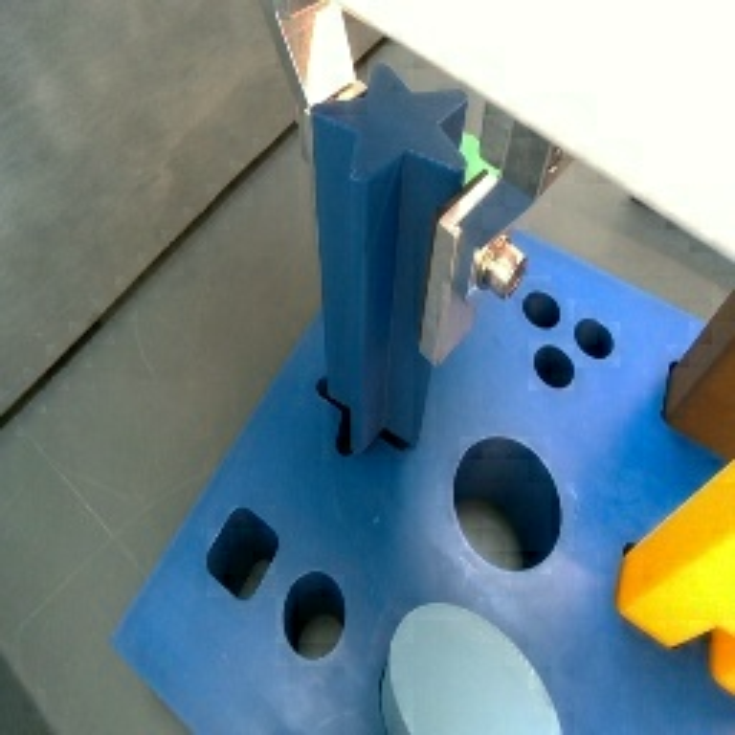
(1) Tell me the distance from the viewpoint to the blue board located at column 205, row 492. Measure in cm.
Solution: 18.3 cm.
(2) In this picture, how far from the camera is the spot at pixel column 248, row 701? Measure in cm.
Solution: 14.9 cm.
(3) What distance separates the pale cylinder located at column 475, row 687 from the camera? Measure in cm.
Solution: 10.5 cm.
